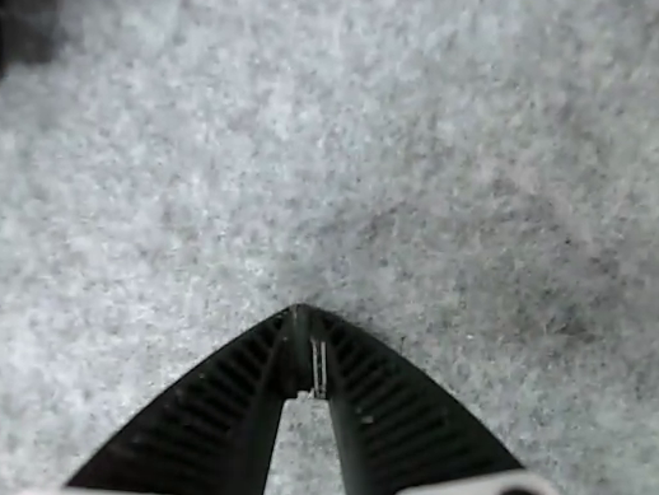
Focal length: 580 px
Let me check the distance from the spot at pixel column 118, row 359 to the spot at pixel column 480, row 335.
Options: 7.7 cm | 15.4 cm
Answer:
7.7 cm
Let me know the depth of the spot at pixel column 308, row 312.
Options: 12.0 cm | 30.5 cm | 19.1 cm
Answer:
12.0 cm
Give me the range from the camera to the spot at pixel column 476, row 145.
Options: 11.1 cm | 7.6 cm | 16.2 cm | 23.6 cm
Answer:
11.1 cm
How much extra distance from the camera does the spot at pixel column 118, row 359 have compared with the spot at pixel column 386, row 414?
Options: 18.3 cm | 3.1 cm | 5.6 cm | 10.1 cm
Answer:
3.1 cm
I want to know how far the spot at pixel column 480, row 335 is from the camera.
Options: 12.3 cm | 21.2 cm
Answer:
12.3 cm
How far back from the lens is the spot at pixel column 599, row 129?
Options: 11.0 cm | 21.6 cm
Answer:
11.0 cm
